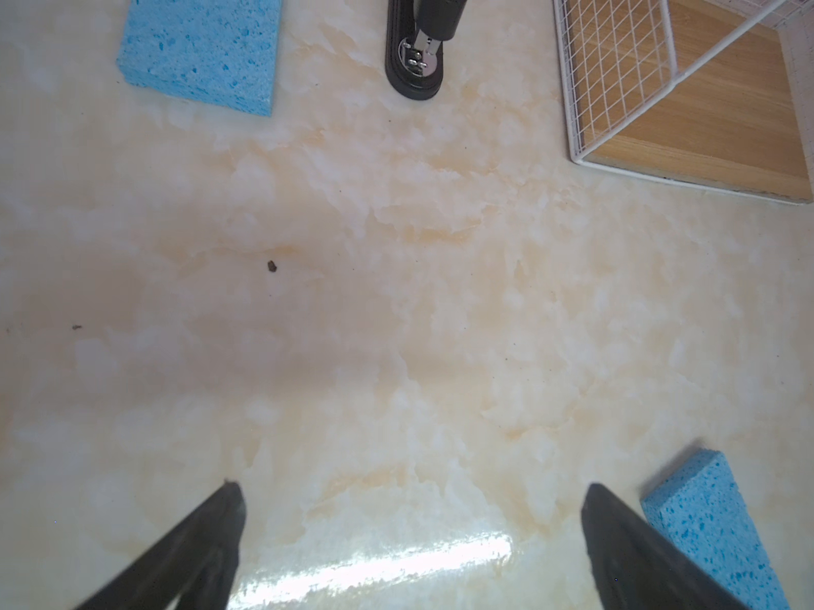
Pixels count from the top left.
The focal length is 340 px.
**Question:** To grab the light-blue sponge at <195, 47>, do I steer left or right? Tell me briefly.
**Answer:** Easy: left.

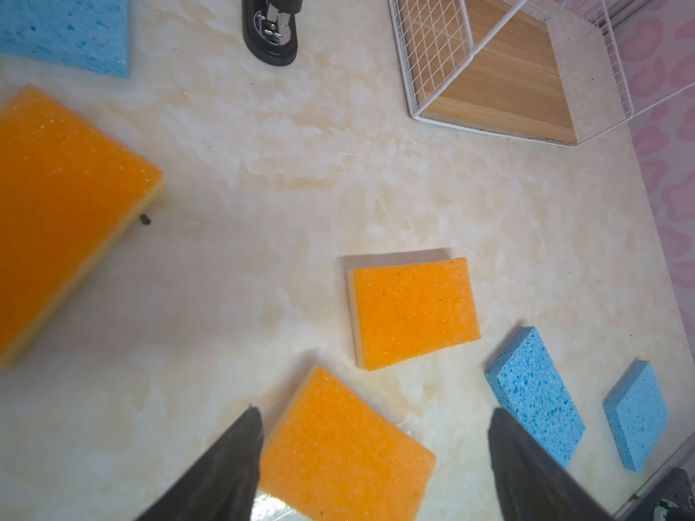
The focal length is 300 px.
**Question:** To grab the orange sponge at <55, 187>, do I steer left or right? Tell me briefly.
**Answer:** Easy: left.

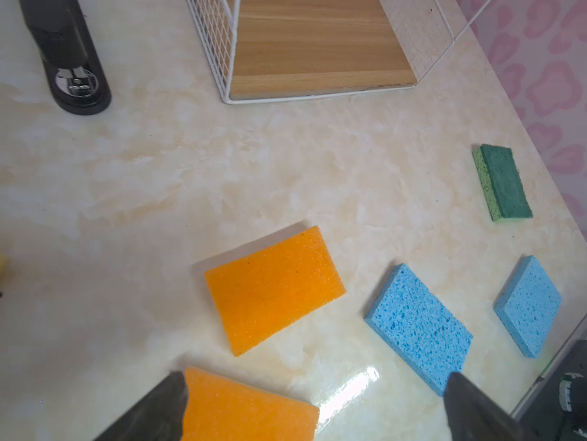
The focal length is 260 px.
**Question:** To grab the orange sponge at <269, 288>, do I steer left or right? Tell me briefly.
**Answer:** Easy: left.

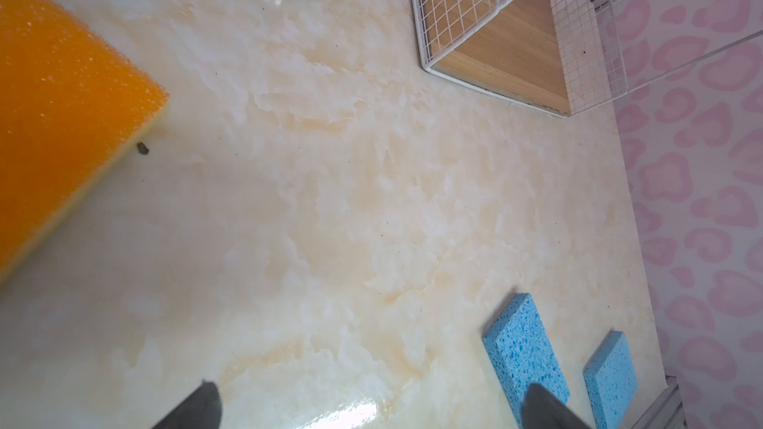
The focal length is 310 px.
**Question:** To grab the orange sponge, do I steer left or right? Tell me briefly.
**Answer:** Easy: left.

